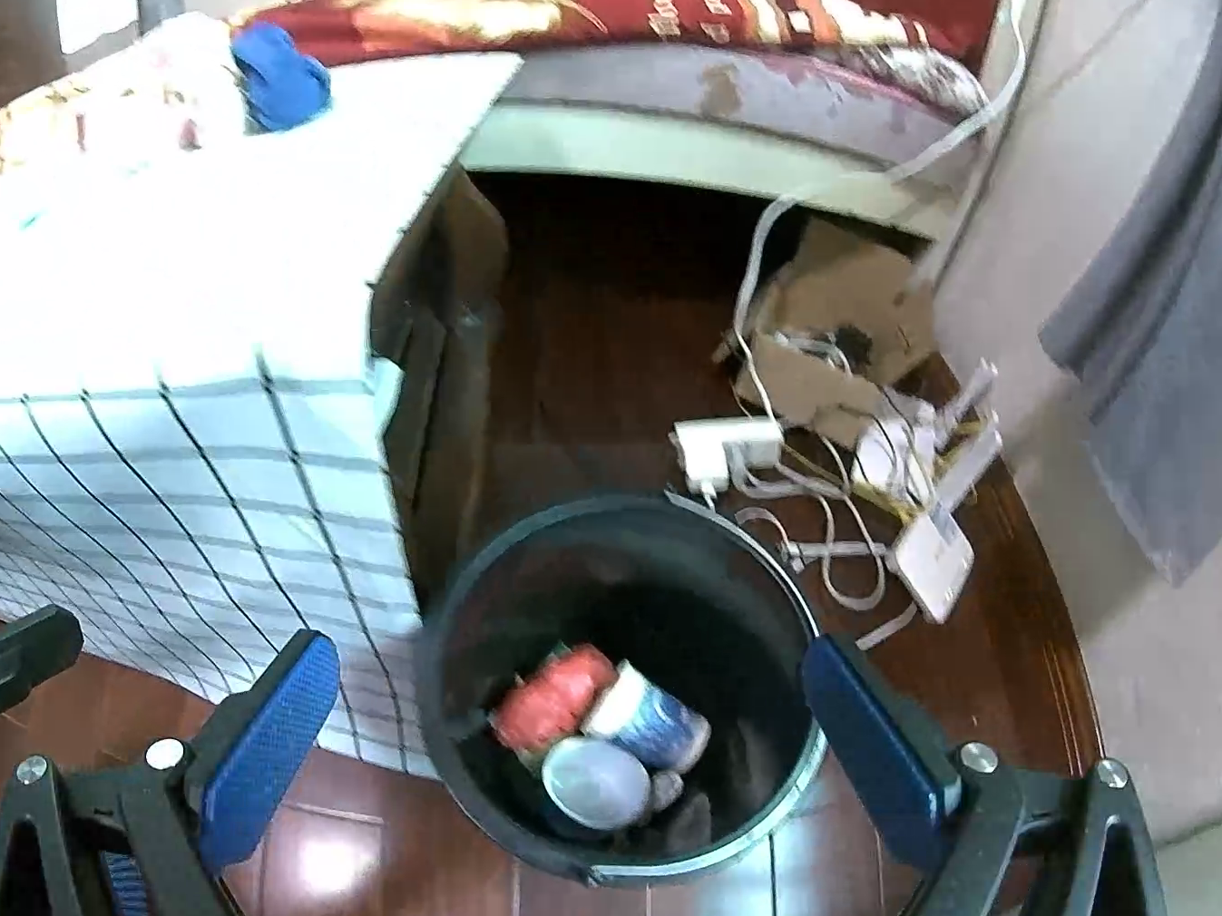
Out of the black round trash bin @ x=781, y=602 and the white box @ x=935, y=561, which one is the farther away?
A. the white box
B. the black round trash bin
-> A.
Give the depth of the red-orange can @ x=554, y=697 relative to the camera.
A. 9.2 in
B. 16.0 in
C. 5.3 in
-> B.
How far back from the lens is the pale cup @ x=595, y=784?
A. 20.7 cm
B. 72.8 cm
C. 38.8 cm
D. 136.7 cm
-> C.
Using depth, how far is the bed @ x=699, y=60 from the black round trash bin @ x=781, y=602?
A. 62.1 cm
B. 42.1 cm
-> A.
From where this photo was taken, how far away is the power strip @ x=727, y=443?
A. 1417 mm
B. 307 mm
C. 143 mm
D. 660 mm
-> D.
